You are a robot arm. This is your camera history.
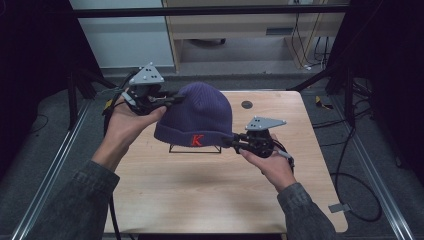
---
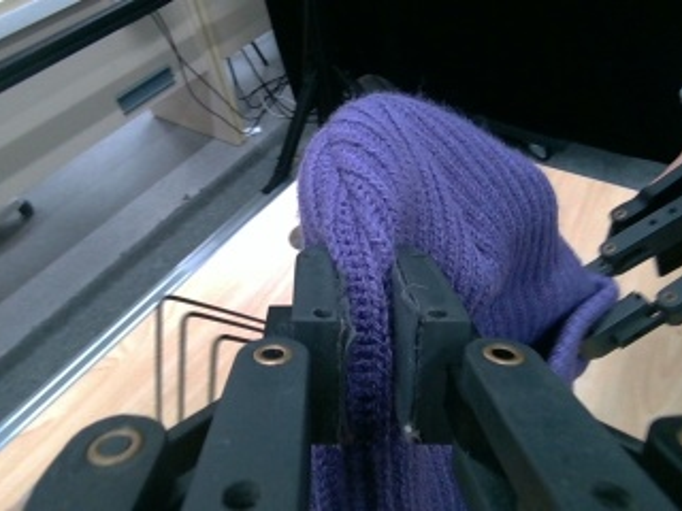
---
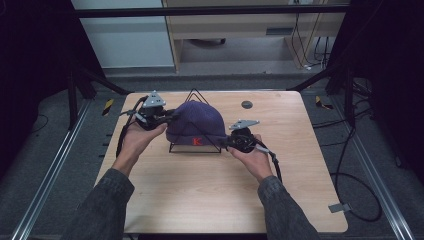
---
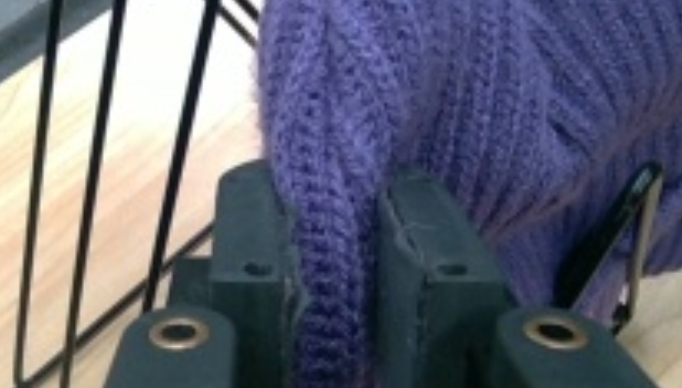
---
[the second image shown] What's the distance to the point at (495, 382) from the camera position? 6.6 centimetres
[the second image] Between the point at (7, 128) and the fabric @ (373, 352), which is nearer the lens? the fabric @ (373, 352)
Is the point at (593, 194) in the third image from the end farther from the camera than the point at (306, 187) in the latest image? yes
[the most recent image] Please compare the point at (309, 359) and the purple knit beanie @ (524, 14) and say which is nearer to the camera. the point at (309, 359)
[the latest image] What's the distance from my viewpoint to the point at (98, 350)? 29.0 centimetres
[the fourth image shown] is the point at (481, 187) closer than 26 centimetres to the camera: yes
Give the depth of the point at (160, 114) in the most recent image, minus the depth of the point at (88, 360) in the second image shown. -82.5 centimetres
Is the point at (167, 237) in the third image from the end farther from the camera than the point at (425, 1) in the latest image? yes
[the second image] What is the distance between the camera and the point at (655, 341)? 43.0 centimetres
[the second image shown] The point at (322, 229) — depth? 11.1 centimetres
